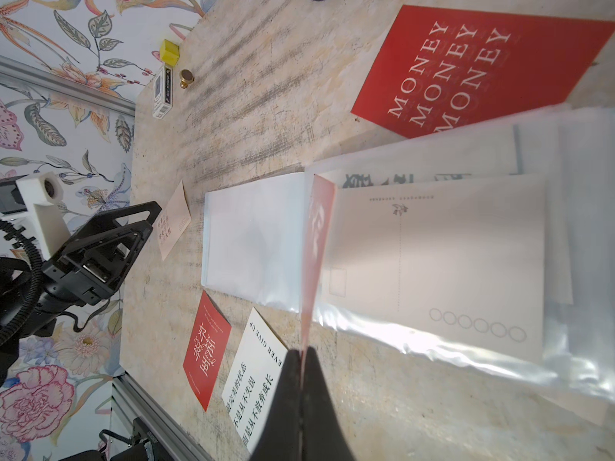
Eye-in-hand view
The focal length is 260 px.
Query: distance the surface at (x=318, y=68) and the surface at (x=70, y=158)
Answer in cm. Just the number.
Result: 74.2
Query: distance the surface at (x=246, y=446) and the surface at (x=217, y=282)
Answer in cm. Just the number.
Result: 20.1
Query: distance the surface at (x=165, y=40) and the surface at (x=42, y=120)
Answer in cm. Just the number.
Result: 39.4
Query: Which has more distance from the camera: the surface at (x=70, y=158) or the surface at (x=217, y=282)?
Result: surface at (x=70, y=158)
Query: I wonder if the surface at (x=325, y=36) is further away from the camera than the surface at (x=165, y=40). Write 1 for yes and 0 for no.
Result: 0
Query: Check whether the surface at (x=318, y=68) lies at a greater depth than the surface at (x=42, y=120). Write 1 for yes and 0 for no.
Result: 0
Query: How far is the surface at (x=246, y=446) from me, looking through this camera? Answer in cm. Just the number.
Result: 33.3
